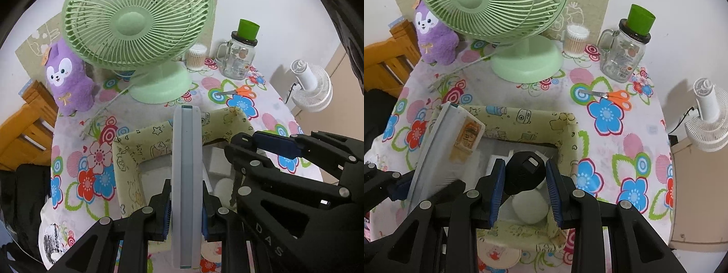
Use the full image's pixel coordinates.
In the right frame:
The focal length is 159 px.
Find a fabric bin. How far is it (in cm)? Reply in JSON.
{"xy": [526, 117], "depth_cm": 18.8}
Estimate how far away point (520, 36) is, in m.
0.218
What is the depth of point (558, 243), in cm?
12.2
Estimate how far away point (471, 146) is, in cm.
12.2
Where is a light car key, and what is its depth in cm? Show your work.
Pixel: (525, 173)
Endpoints: (525, 150), (525, 191)
Apparent size = 191 - 150 = 41 px
Real size ≈ 3.3 cm
Depth = focal length * real size / apparent size = 159 * 3.3 / 41 = 12.8 cm
